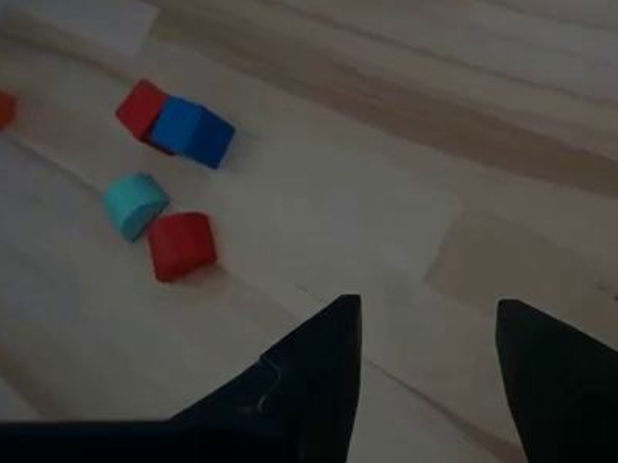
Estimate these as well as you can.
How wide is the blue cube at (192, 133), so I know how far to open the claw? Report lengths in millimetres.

Approx. 42 millimetres.

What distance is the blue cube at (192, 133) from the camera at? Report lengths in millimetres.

Approx. 291 millimetres.

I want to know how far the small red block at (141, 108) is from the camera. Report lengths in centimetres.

Approx. 30.8 centimetres.

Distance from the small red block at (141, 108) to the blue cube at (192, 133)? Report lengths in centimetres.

Approx. 4.6 centimetres.

